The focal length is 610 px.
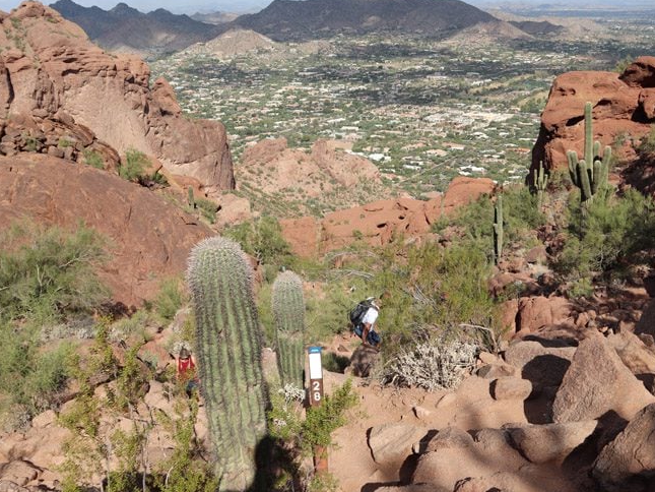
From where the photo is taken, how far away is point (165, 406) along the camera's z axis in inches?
336

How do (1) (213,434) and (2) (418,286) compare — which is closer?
(1) (213,434)

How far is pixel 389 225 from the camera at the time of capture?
28.0m

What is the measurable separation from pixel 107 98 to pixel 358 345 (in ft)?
86.3

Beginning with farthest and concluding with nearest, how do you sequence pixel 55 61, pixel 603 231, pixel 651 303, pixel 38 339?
pixel 55 61 → pixel 603 231 → pixel 38 339 → pixel 651 303

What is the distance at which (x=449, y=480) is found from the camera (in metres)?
5.11

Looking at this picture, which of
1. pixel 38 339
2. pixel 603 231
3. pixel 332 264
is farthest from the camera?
pixel 332 264

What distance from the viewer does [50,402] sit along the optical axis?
8913 mm

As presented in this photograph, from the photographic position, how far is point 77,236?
13170 millimetres

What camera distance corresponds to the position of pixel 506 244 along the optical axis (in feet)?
61.5

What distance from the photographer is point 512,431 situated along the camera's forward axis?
211 inches

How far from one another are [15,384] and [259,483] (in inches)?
200

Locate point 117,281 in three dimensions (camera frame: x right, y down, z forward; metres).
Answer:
(-4.88, 0.80, 14.96)

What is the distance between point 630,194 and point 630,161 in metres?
7.92

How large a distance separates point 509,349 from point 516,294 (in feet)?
18.1

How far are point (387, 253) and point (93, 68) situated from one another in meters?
27.5

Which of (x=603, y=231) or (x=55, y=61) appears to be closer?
(x=603, y=231)

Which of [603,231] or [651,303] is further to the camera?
[603,231]

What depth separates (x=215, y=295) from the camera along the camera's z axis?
526cm

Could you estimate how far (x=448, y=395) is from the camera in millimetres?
7175

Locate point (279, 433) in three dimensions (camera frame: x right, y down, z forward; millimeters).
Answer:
(-382, 1554, 5240)

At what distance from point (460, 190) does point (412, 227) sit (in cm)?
325

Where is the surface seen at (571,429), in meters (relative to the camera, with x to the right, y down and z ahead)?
(2.03, 1.53, 4.99)
